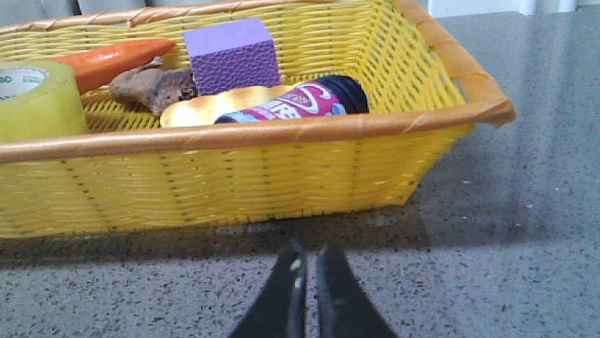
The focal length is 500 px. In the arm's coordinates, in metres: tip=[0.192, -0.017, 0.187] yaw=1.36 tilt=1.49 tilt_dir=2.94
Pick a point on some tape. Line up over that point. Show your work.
Tape: at (26, 100)
Going straight down, the gripper lands: below the picture
Gap right in the picture ≈ -0.170 m
Gap up in the picture ≈ 0.200 m
Picture right, in the arm's axes = (cos(yaw), sin(yaw)) = (cos(1.36), sin(1.36)) = (0.209, 0.978)
Picture up, in the arm's axes = (-sin(yaw), cos(yaw)) = (-0.978, 0.209)
Move = gap right × picture right + gap up × picture up = -0.170 × (0.209, 0.978) + 0.200 × (-0.978, 0.209) = (-0.231, -0.124) m
New position = tip + move = (0.192, -0.017) + (-0.231, -0.124) = (-0.039, -0.141) m
Distance to move = √((-0.231)² + (-0.124)²) = 0.262 m
Already lined up (within 0.02 m)? 0.262 ≥ 0.02, so no
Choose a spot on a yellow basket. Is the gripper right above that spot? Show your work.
Yellow basket: at (134, 174)
Going straight down, the gripper lands: below the picture
Gap right in the picture ≈ -0.074 m
Gap up in the picture ≈ 0.099 m
Picture right, in the arm's axes = (cos(yaw), sin(yaw)) = (cos(1.36), sin(1.36)) = (0.209, 0.978)
Picture up, in the arm's axes = (-sin(yaw), cos(yaw)) = (-0.978, 0.209)
Move = gap right × picture right + gap up × picture up = -0.074 × (0.209, 0.978) + 0.099 × (-0.978, 0.209) = (-0.112, -0.052) m
New position = tip + move = (0.192, -0.017) + (-0.112, -0.052) = (0.080, -0.069) m
Distance to move = √((-0.112)² + (-0.052)²) = 0.123 m
Lined up (within 0.02 m)? 0.123 ≥ 0.02, so no
